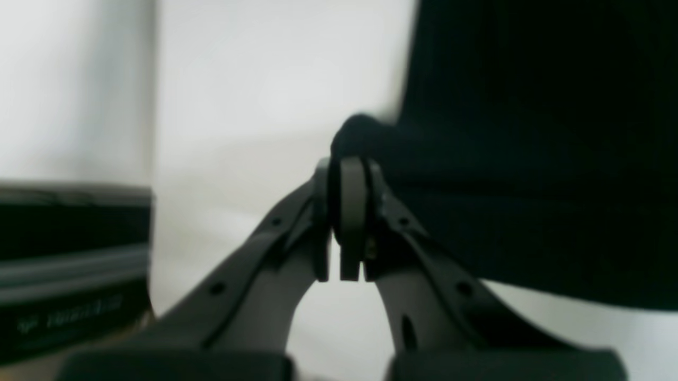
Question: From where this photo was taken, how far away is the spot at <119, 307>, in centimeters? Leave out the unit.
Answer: 102.9

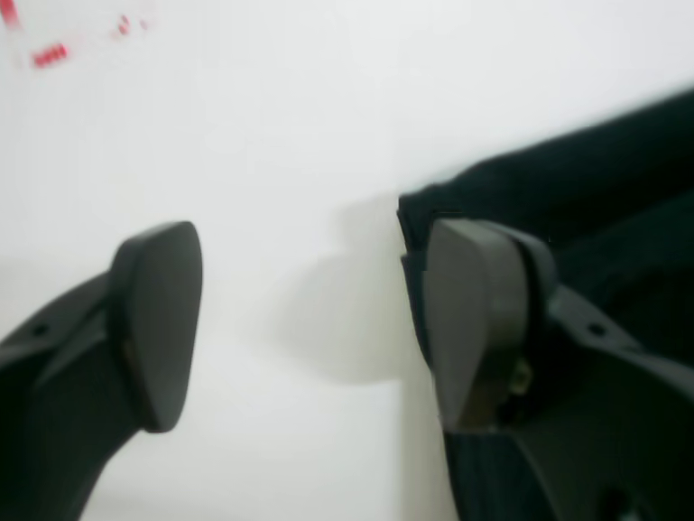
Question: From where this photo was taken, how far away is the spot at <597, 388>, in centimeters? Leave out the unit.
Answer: 7.4

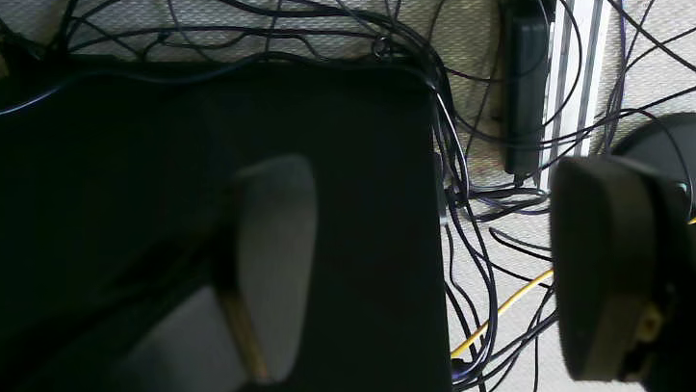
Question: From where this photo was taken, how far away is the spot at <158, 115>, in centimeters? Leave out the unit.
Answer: 56.0

